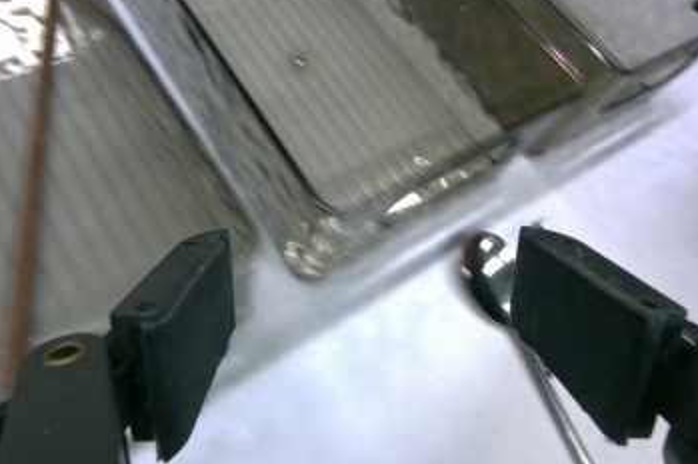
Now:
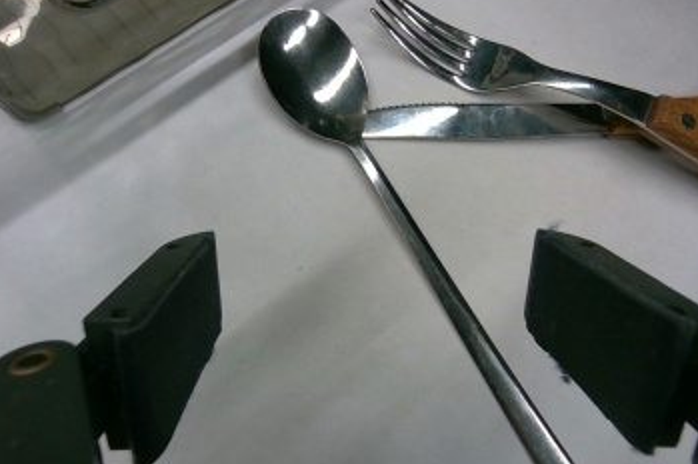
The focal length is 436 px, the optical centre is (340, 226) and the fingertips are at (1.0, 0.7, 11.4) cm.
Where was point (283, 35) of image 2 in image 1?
[484, 259]
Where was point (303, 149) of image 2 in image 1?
[481, 327]
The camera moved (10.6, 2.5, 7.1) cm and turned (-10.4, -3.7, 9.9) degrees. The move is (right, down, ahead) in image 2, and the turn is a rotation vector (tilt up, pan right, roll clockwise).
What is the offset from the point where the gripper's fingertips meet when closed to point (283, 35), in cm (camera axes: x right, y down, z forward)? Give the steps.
Same point in image 1: (484, 259)
Lens distortion: small
Without the rotation = (484, 259) rotated by (10.4, 3.7, -9.9) degrees = (514, 151)
Shift in x = 514 − 283 = 231 px
Pixels from centre = 514 − 340 = 174 px
Depth = (focal length × move right − pixels from centre × move ahead) ÷ shift = (436 × 10.6 − 174 × 7.1) ÷ 231 = (4621.6 − 1235.4) ÷ 231 = 3386.2 ÷ 231 = 14.7 cm
Right of the camera = (x − centre x) × depth ÷ focal length = (283 − 340) × 14.7 ÷ 436 = -1.9 cm
Down from the camera = (y − centre y) × depth ÷ focal length = (35 − 226) × 14.7 ÷ 436 = -6.4 cm
From the fingertips = (right, down, depth) − fingertips = (-1.9, -6.4, 14.7) − (1.0, 0.7, 11.4) = (-2.9, -7.1, 3.3) cm
Would the fingertips close on that exact spot? no
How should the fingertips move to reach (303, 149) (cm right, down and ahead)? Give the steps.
Same point in image 1: (481, 327)
Lens distortion: small
Without the rotation = (481, 327) rotated by (10.4, 3.7, -9.9) degrees = (518, 220)
Shift in x = 518 − 303 = 215 px
Pixels from centre = 518 − 340 = 178 px
Depth = (focal length × move right − pixels from centre × move ahead) ÷ shift = (436 × 10.6 − 178 × 7.1) ÷ 215 = (4621.6 − 1263.8) ÷ 215 = 3357.8 ÷ 215 = 15.6 cm
Right of the camera = (x − centre x) × depth ÷ focal length = (303 − 340) × 15.6 ÷ 436 = -1.3 cm
Down from the camera = (y − centre y) × depth ÷ focal length = (149 − 226) × 15.6 ÷ 436 = -2.8 cm
From the fingertips = (right, down, depth) − fingertips = (-1.3, -2.8, 15.6) − (1.0, 0.7, 11.4) = (-2.3, -3.5, 4.2) cm
Would the fingertips close on that exact spot? no
